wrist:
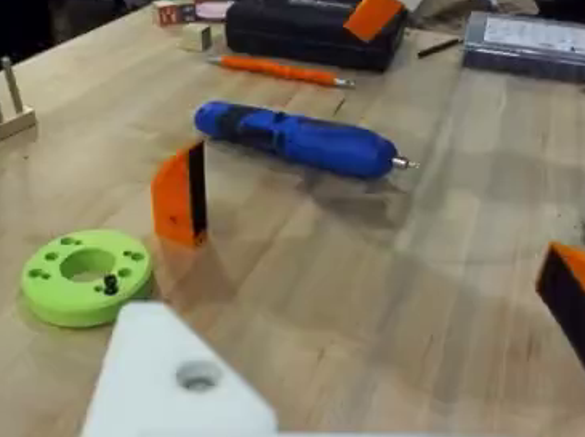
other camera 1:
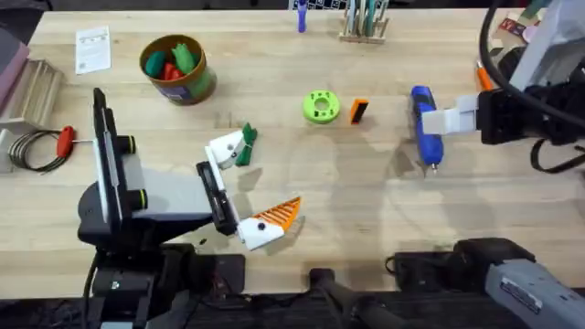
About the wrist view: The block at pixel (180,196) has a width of 4.2 centimeters.
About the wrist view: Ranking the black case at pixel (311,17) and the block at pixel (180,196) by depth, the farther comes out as the black case.
